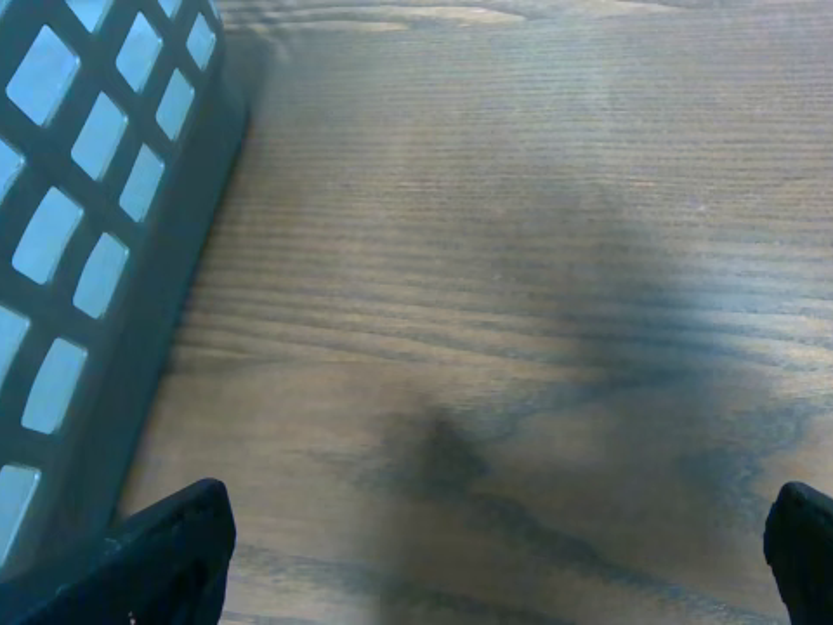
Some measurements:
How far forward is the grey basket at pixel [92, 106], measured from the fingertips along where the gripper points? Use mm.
102 millimeters more.

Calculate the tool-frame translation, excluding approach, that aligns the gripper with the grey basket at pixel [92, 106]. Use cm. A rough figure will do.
Move 12 centimeters left and 5 centimeters up.

